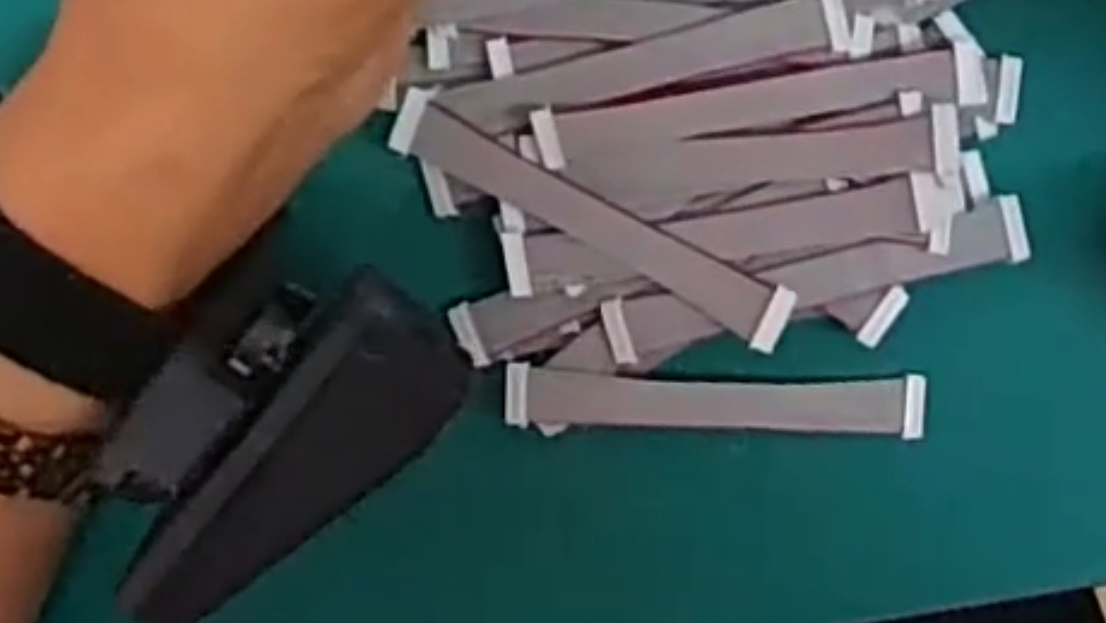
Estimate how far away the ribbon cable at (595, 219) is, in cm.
28.1
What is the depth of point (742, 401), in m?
0.29
